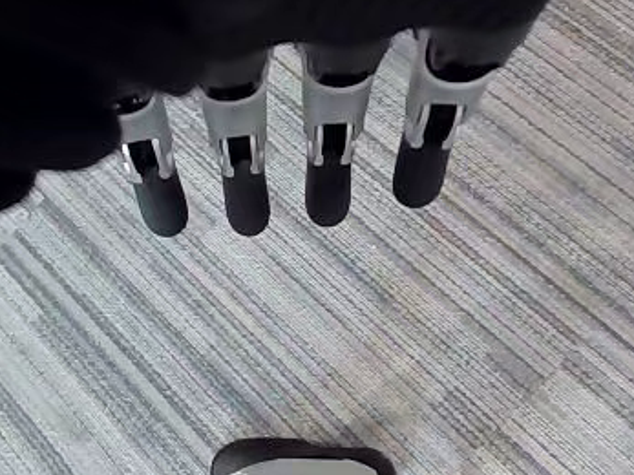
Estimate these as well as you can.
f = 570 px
Input: Estimate the camera's range to the surface at x=333, y=21.
a) 9.0 cm b) 16.8 cm
Output: a
Input: Estimate the camera's range to the surface at x=42, y=459.
a) 35.2 cm b) 14.5 cm c) 22.6 cm d) 54.8 cm
Output: d
Input: Estimate the camera's range to the surface at x=510, y=260.
a) 59.4 cm b) 38.1 cm
Output: a
Input: Estimate the camera's range to the surface at x=380, y=360.
a) 105.5 cm b) 361.9 cm c) 56.9 cm d) 195.4 cm
Output: c
Input: Estimate the camera's range to the surface at x=284, y=316.
a) 58.2 cm b) 27.4 cm c) 12.9 cm d) 124.0 cm
Output: a
Input: Estimate the camera's range to the surface at x=88, y=214.
a) 62.3 cm b) 114.9 cm c) 212.0 cm d) 390.9 cm
Output: a
Input: Guess how far the surface at x=179, y=375 is from the lens.
a) 56.8 cm b) 102.8 cm c) 186.3 cm d) 31.4 cm
Output: a
